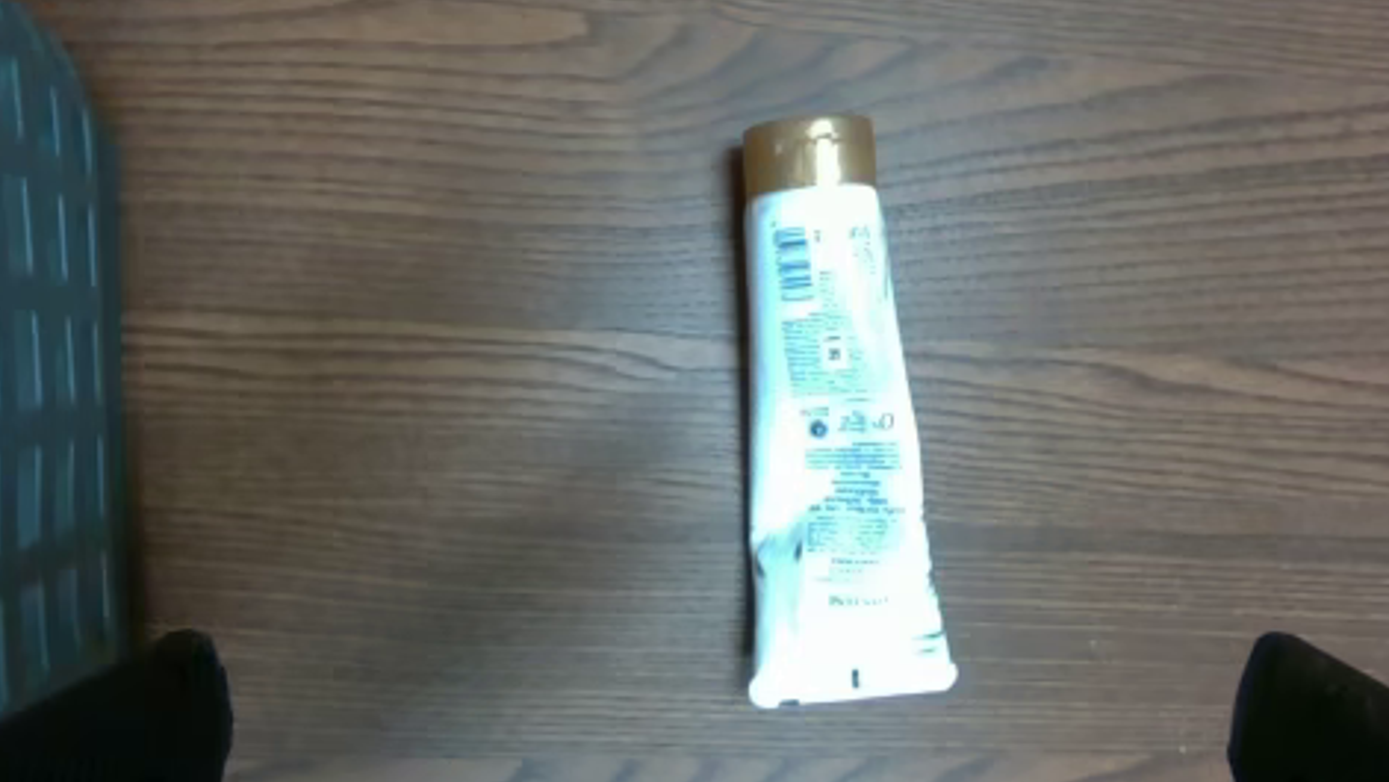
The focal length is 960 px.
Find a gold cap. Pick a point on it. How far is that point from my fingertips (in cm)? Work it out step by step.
Where the fingertips would meet: pixel (703, 687), depth ≈ 9.5 cm
Gold cap: pixel (812, 151), depth ≈ 33.1 cm
Forward = object depth − fingertip depth = 33.1 − 9.5 = 23.6 cm
Right of the fingertips ≈ 3.5 cm
Down from the fingertips ≈ -10.1 cm
Total distance = √(forward² + right² + down²) = √(23.6² + 3.5² + (-10.1)²) = 25.9 cm
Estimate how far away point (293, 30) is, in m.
0.353
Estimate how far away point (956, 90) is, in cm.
38.4
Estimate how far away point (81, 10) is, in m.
0.344
